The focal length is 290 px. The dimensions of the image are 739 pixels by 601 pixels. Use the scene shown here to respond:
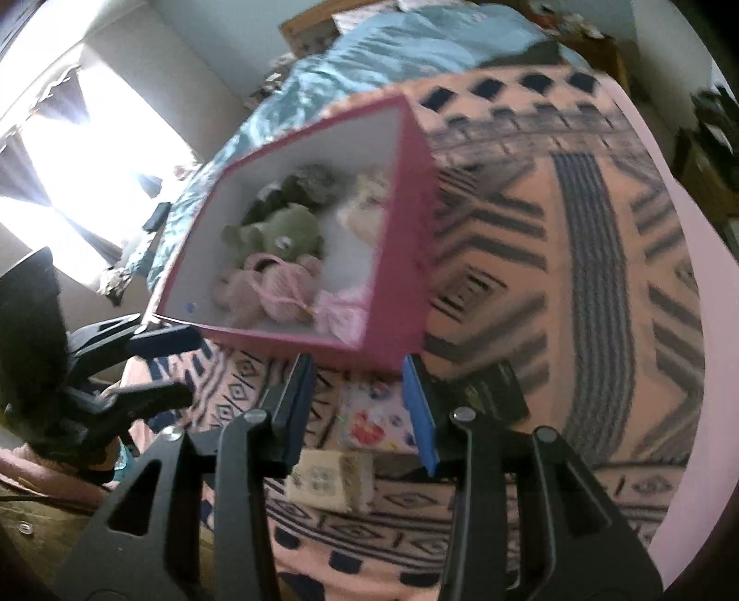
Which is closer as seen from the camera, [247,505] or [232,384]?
[247,505]

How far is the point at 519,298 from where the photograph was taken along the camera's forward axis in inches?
7.95

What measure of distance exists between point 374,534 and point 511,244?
273mm

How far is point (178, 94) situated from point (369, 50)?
199.6 centimetres

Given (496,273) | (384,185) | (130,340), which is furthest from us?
(384,185)

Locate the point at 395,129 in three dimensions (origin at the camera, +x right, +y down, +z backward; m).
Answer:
(0.038, -0.168, -0.262)

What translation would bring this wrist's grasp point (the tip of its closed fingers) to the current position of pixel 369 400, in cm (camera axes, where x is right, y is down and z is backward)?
(0.7, 4.5, -7.2)

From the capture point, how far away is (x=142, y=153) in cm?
172.6

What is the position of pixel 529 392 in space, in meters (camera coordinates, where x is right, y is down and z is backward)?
(0.124, 0.075, -0.170)

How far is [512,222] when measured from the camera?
23.1cm

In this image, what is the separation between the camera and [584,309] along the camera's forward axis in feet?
0.554

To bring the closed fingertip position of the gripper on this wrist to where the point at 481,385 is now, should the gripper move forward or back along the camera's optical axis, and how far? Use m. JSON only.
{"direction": "forward", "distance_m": 0.061}

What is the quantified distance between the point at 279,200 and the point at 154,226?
220.6 cm

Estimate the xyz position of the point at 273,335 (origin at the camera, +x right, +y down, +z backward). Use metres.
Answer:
(-0.051, 0.027, -0.163)

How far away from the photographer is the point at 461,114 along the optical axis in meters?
0.321

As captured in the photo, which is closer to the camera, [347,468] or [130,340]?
[130,340]

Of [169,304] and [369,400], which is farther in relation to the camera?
[169,304]

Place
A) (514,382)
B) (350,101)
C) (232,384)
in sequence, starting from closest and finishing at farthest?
1. (514,382)
2. (232,384)
3. (350,101)

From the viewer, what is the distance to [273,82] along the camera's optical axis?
1913 mm

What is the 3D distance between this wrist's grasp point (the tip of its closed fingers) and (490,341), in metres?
0.124

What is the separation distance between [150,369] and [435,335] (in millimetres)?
529

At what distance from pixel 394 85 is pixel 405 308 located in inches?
18.36

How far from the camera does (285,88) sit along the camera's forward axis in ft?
4.256

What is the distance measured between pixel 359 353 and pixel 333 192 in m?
0.245

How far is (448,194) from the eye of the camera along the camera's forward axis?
0.281 metres

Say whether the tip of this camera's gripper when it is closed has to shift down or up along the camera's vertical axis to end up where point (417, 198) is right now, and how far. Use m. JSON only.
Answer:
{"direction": "up", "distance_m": 0.110}

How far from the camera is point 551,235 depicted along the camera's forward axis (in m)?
0.205
